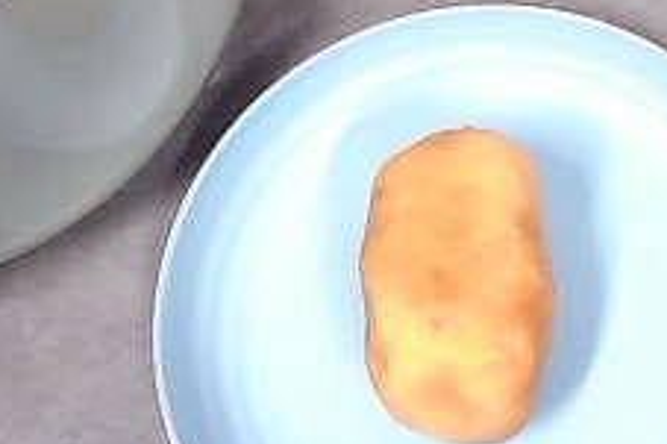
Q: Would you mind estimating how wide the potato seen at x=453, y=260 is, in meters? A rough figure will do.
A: Maybe 0.05 m.
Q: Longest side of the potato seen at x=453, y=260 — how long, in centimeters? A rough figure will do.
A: 9 cm end to end.
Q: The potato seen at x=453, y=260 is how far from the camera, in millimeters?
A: 368 mm from the camera.
